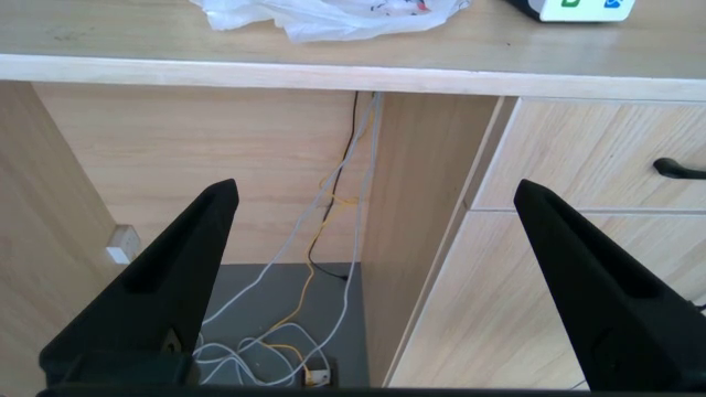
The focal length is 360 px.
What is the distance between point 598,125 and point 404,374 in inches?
23.64

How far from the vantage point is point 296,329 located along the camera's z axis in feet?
3.578

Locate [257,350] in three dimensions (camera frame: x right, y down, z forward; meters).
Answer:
(-0.272, 0.413, 1.048)

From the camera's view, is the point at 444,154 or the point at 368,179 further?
the point at 368,179

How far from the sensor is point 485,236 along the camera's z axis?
422 mm

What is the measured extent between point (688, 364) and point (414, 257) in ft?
1.682

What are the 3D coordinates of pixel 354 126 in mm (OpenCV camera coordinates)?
(9, -192, 835)

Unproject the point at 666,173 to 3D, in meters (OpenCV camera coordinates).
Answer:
(0.307, -0.035, 0.343)

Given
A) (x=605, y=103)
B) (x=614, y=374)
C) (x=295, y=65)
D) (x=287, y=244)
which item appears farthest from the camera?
(x=287, y=244)

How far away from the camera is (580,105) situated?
287mm

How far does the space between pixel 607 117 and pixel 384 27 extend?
206 millimetres

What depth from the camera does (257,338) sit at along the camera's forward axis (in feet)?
3.512

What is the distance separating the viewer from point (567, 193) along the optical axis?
375mm

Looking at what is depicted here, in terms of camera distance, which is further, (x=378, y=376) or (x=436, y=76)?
(x=378, y=376)

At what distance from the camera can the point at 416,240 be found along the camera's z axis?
56.0 centimetres

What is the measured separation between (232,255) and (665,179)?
3.681ft

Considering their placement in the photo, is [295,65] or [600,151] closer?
[295,65]

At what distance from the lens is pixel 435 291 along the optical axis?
0.505 m

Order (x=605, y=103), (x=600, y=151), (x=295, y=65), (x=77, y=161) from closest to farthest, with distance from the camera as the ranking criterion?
(x=295, y=65) → (x=605, y=103) → (x=600, y=151) → (x=77, y=161)

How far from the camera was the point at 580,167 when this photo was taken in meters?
0.344

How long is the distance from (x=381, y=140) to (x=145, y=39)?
58.7cm

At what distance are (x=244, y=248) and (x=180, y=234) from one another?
1.125m

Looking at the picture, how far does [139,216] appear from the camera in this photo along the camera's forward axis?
104.6cm
